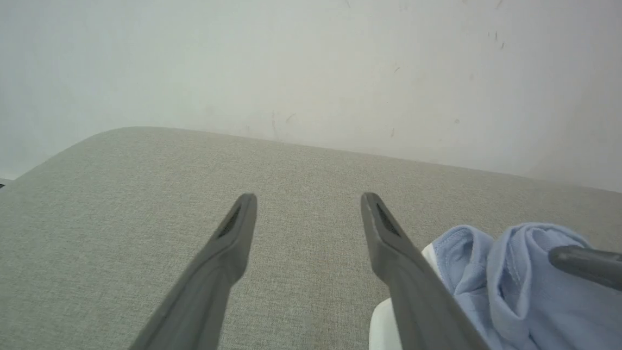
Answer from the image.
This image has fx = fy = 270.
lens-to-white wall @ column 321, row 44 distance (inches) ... 19.9
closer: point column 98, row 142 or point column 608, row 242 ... point column 608, row 242
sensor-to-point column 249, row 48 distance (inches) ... 20.5
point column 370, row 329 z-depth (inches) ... 7.7
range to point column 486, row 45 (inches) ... 18.6
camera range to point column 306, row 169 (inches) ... 14.7
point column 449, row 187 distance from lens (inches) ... 14.2
